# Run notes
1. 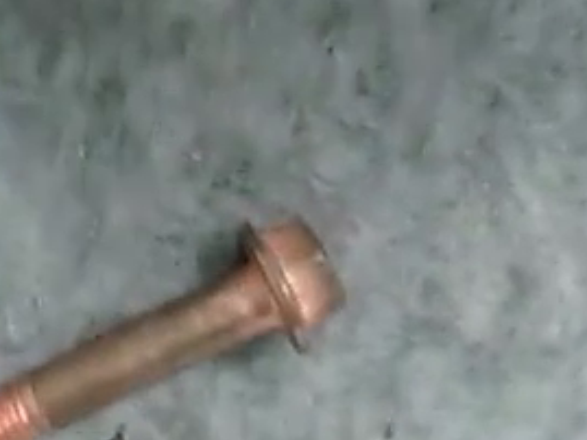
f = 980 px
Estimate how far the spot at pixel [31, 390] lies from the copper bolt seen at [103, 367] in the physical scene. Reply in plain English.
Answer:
The direct distance between the copper bolt seen at [103, 367] and the spot at pixel [31, 390] works out to 1.2 centimetres.
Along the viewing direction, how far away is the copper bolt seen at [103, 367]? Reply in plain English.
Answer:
From the lens, the copper bolt seen at [103, 367] is about 14.8 centimetres away.
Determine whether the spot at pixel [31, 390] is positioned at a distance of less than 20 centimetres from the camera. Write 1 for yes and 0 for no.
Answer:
1
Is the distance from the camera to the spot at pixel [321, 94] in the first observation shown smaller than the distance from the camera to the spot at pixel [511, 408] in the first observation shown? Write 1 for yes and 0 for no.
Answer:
1
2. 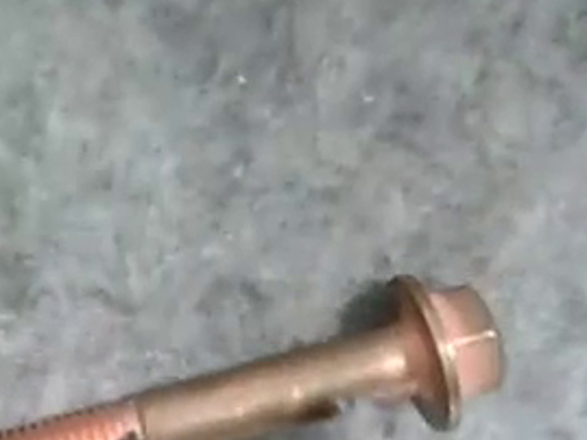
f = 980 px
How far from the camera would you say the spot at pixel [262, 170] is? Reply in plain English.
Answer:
The camera is separated from the spot at pixel [262, 170] by 11.5 centimetres.
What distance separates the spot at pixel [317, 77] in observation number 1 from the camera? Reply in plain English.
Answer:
The spot at pixel [317, 77] in observation number 1 sits 14.5 centimetres from the camera.
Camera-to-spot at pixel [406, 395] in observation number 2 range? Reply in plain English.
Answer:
From the lens, the spot at pixel [406, 395] in observation number 2 is about 12.9 centimetres away.
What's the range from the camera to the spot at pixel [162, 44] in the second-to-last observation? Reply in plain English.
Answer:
From where the picture was taken, the spot at pixel [162, 44] in the second-to-last observation is about 13.6 centimetres away.
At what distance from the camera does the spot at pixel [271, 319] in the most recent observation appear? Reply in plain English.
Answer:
Seen from the camera, the spot at pixel [271, 319] in the most recent observation lies at a depth of 12.3 centimetres.
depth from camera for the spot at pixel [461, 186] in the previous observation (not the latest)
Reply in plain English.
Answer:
The spot at pixel [461, 186] in the previous observation (not the latest) appears at a camera distance of 16.0 centimetres.
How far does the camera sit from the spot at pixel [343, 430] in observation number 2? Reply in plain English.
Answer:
Looking through the camera, the spot at pixel [343, 430] in observation number 2 is about 13.4 centimetres away.
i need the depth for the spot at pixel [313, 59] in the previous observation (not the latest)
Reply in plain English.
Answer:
As far as I can tell, the spot at pixel [313, 59] in the previous observation (not the latest) is 14.4 centimetres from the camera.
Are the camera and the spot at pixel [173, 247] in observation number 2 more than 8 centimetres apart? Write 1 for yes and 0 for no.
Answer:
1
